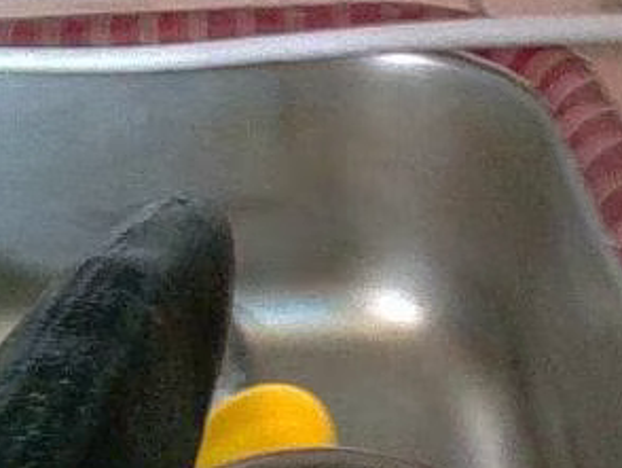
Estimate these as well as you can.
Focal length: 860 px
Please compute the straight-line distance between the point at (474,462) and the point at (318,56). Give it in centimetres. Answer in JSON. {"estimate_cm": 16.3}
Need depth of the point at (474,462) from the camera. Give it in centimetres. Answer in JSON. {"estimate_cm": 32.2}
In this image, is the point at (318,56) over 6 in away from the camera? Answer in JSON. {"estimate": true}
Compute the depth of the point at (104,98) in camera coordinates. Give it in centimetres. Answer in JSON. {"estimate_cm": 33.4}
